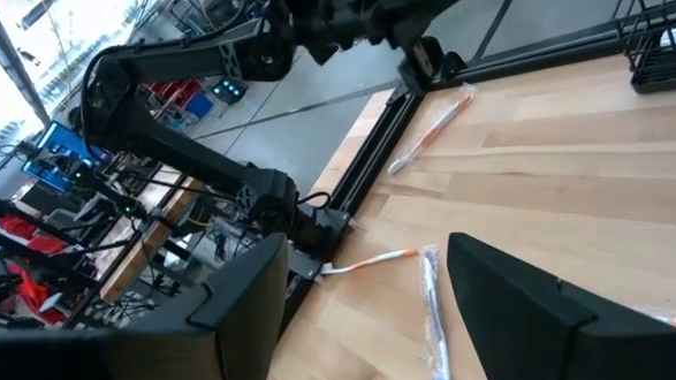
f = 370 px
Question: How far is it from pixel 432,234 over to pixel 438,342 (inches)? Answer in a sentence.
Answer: The straight-line distance between pixel 432,234 and pixel 438,342 is 5.9 in.

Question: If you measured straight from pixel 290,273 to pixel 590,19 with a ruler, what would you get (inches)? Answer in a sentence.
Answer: Pixel 290,273 and pixel 590,19 sit about 79.4 in from each other.

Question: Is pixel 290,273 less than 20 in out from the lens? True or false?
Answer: False

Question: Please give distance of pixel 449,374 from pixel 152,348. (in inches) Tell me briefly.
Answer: Straight-line distance, pixel 449,374 to pixel 152,348: 15.5 in.

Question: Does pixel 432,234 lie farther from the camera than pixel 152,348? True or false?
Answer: True

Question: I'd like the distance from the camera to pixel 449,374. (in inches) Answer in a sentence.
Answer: Pixel 449,374 lies at roughly 14.7 in from the camera.

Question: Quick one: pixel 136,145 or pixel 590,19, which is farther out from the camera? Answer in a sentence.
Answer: From the camera's viewpoint, the farther of pixel 590,19 and pixel 136,145 is pixel 590,19.

